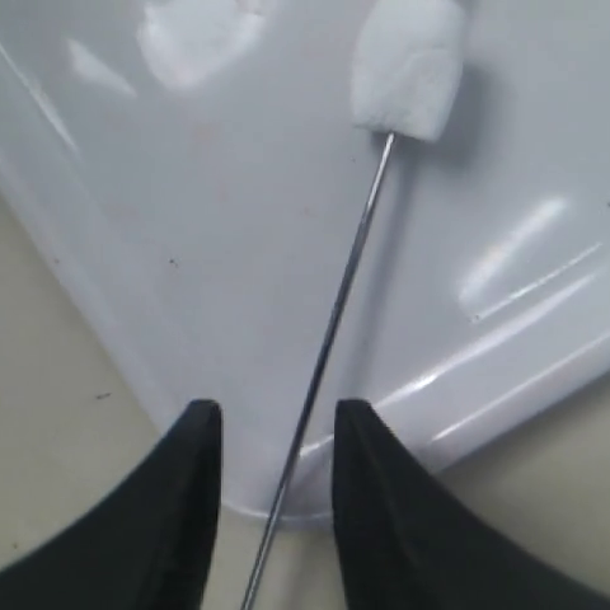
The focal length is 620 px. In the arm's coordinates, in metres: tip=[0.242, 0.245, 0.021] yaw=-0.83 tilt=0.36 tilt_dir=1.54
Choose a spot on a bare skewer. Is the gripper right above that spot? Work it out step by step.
Bare skewer: at (341, 292)
Going straight down, the gripper lands at: (310, 399)
Error right in the picture: about 0.006 m
Error up in the picture: about 0.026 m
Picture right, in the arm's axes = (cos(yaw), sin(yaw)) = (cos(-0.83), sin(-0.83)) = (0.675, -0.738)
Picture up, in the arm's axes = (-sin(yaw), cos(yaw)) = (0.738, 0.675)
Move = error right * picture right + error up * picture up = 0.006 * (0.675, -0.738) + 0.026 * (0.738, 0.675) = (0.023, 0.013) m
Target = tip + move = (0.242, 0.245) + (0.023, 0.013) = (0.265, 0.258) m
Distance to move = sqrt(0.023^2 + 0.013^2) = 0.026 m
Lined up (within 0.02 m)? 0.026 >= 0.02, so no
